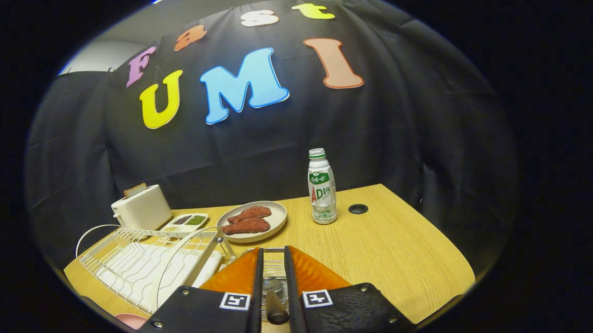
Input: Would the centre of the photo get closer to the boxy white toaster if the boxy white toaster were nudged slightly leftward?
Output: no
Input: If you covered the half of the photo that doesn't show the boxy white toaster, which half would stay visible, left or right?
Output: left
